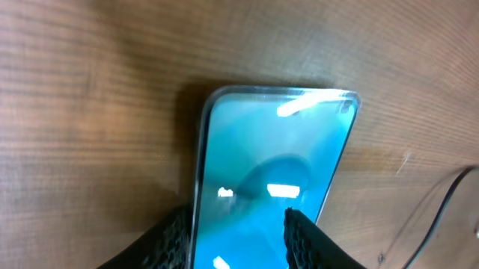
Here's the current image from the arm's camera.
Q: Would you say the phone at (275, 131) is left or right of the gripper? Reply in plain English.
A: In the photo, the phone at (275, 131) is found to the right of the gripper.
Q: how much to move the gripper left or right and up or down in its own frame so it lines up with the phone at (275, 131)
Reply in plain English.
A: The sideways and vertical offset from the gripper's axis to the phone at (275, 131) is 0.014 m right and 0.035 m up.
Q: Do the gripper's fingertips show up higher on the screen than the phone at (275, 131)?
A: No.
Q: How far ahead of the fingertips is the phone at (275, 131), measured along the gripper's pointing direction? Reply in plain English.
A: In the pointing direction, the distance still to close between the jaws and the phone at (275, 131) is 0.009 m.
